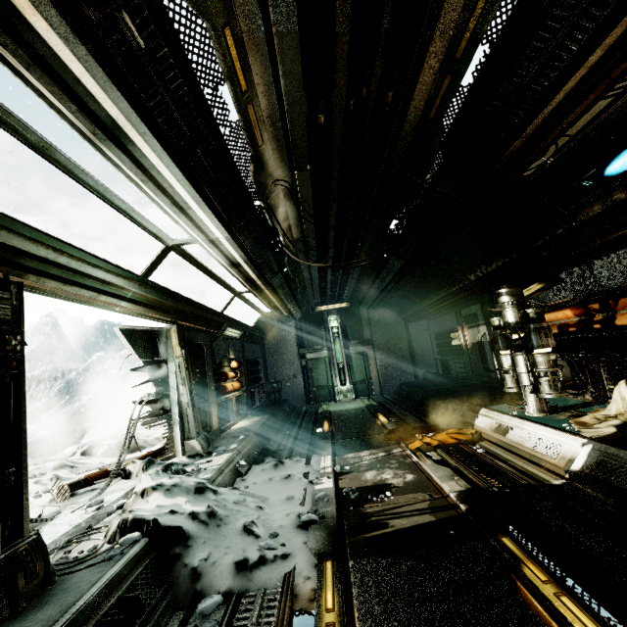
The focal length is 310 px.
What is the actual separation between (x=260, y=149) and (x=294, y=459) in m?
5.64

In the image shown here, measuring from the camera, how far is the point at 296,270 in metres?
8.93

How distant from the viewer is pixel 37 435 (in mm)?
15617

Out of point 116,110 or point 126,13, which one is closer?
point 126,13

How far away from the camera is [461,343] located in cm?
1167

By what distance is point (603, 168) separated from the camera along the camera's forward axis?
4320 mm

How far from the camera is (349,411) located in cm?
1149

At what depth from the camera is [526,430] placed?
17.5 ft

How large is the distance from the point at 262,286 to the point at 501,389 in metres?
7.36

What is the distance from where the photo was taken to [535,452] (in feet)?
15.9

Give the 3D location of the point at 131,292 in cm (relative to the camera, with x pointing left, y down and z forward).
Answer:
(274, -32, 472)

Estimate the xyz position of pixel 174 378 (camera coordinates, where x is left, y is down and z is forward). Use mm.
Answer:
(2790, 1311, 6309)

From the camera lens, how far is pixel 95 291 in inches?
161

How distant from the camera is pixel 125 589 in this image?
265cm

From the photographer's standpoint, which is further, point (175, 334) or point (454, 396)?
point (454, 396)

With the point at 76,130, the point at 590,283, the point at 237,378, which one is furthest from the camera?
the point at 237,378

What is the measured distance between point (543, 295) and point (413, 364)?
8.24 metres

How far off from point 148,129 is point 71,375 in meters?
22.9

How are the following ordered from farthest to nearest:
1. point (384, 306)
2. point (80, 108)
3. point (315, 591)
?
1. point (384, 306)
2. point (315, 591)
3. point (80, 108)

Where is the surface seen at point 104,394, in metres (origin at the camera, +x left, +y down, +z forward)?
(11.78, 4.55, 17.66)

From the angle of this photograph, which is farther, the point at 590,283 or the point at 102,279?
the point at 590,283

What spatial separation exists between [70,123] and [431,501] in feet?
17.9

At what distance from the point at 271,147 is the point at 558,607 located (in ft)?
16.6
